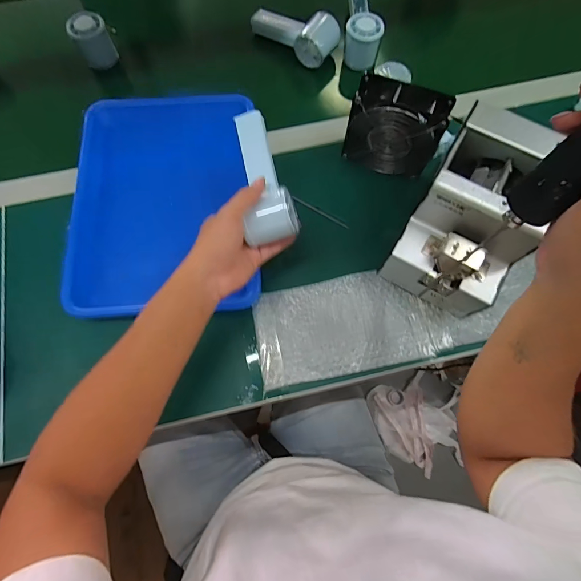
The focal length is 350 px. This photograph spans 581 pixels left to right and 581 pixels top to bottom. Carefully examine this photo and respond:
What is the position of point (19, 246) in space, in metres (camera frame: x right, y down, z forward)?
(-0.392, -0.063, 0.505)

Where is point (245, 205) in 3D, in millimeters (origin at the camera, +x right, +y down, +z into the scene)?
(-46, -88, 361)

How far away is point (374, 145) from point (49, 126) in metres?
1.155

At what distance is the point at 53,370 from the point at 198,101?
1.486ft

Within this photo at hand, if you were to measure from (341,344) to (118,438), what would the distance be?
26.3 centimetres

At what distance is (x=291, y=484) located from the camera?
416mm

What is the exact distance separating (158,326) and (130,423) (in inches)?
3.45

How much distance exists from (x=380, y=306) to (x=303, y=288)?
103 mm

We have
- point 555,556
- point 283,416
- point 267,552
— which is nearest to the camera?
point 555,556

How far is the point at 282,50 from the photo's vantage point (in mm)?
625

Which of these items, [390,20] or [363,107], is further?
[390,20]

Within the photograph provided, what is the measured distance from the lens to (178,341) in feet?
1.105

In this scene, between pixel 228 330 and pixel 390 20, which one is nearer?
pixel 228 330

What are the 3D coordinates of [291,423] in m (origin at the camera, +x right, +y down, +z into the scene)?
(0.001, 0.221, 0.582)

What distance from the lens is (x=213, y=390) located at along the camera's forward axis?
478 millimetres

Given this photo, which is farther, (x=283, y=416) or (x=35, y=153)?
(x=35, y=153)

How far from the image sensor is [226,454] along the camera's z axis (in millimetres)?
575

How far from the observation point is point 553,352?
25.4cm

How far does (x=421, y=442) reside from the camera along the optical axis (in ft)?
3.461

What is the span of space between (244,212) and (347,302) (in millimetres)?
183

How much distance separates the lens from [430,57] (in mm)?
1094

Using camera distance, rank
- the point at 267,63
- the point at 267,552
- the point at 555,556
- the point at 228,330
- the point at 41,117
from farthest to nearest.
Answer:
1. the point at 41,117
2. the point at 267,63
3. the point at 228,330
4. the point at 267,552
5. the point at 555,556

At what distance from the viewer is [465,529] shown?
288mm
